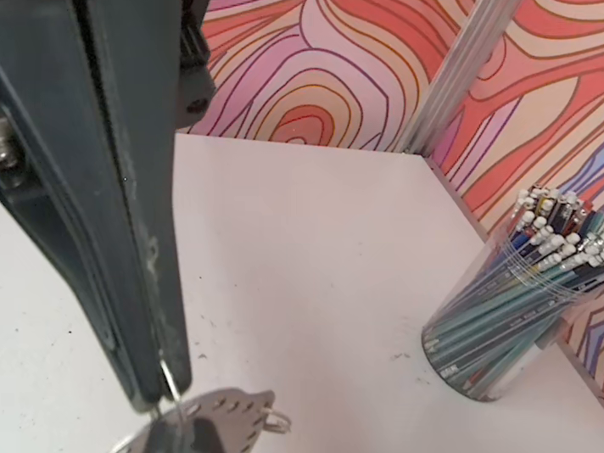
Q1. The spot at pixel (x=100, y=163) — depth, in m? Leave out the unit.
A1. 0.118

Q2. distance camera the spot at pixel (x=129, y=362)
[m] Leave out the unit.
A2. 0.121

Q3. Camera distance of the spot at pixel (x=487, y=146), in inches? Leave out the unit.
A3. 33.6

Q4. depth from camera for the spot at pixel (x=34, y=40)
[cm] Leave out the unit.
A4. 11.2

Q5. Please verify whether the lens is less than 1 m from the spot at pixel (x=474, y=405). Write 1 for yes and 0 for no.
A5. 1

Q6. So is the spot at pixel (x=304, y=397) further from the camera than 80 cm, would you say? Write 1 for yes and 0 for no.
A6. 0

